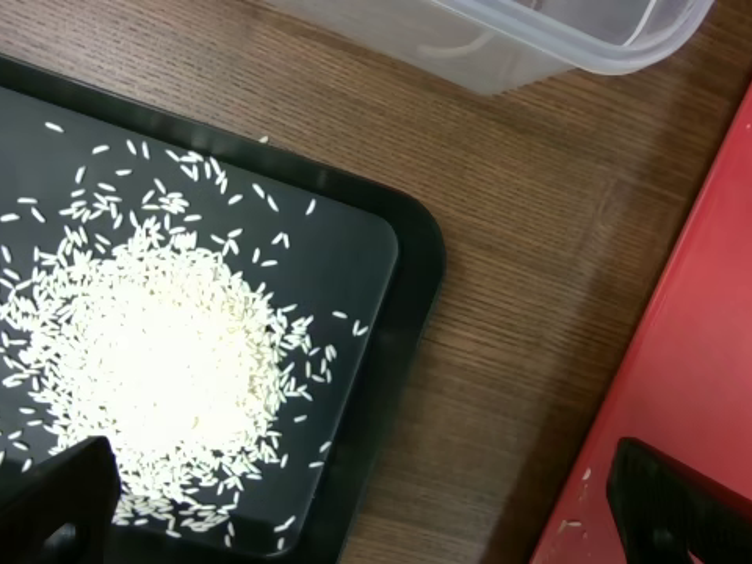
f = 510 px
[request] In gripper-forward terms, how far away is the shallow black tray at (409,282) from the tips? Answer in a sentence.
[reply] Projected onto the approach axis, the distance from the fingertips to the shallow black tray at (409,282) comes to 4.8 inches.
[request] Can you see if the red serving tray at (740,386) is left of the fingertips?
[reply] No.
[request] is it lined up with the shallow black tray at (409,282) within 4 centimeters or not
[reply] Yes.
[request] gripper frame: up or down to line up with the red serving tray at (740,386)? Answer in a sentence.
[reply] In gripper coordinates, the vertical direction toward the red serving tray at (740,386) is down.
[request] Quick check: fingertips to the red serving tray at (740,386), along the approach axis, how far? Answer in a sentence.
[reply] The axial distance from the jaws to the red serving tray at (740,386) is 4.9 inches.
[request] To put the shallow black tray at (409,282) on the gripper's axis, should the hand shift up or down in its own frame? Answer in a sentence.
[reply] In gripper coordinates, pointing straight at the shallow black tray at (409,282) requires the gripper to move down.
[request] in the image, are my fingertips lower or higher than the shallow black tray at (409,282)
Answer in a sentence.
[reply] In the image, the fingertips appear lower than the shallow black tray at (409,282).
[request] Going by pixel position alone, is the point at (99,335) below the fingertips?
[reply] No.
